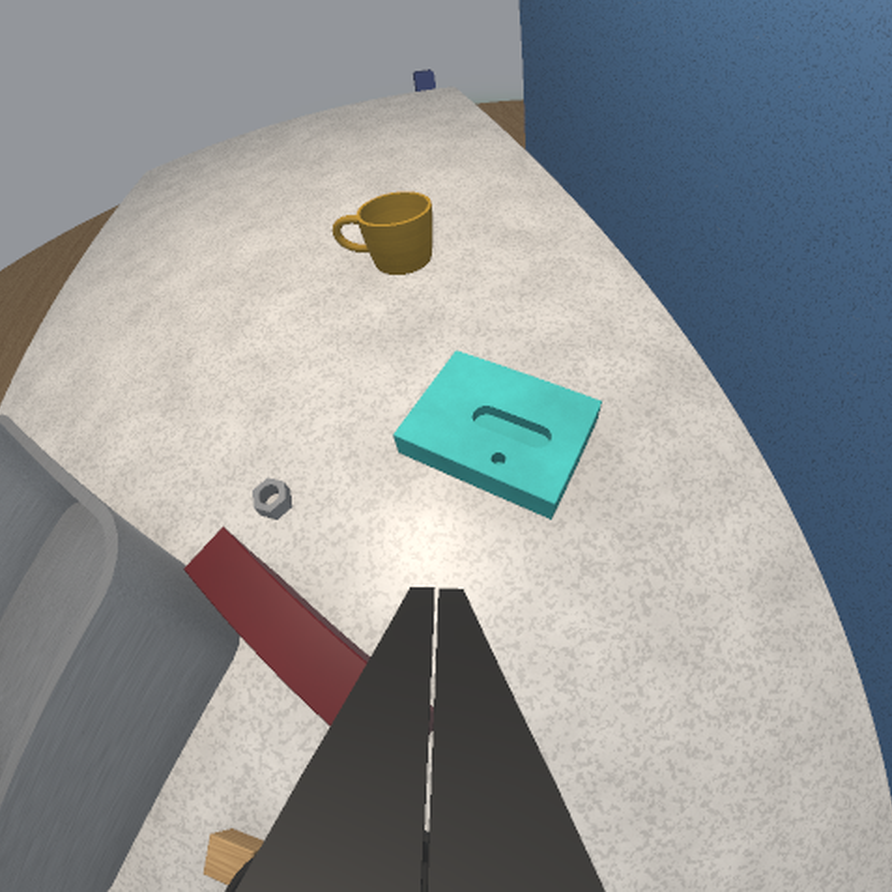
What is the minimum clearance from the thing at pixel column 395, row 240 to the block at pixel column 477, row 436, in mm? 149
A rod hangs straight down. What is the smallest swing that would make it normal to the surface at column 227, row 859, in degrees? 0
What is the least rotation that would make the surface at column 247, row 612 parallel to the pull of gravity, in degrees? 90
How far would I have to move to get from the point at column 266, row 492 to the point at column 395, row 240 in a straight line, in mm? 270
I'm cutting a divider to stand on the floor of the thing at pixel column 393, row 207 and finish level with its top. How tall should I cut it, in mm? 57
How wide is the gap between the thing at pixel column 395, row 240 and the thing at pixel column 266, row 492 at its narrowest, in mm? 257
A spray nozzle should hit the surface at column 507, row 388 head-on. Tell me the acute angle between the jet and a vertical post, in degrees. 0
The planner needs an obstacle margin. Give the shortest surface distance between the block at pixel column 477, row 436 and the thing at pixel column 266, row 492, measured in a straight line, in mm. 86
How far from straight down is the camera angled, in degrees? 35
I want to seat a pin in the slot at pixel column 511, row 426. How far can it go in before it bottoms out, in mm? 10
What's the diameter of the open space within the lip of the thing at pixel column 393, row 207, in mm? 71
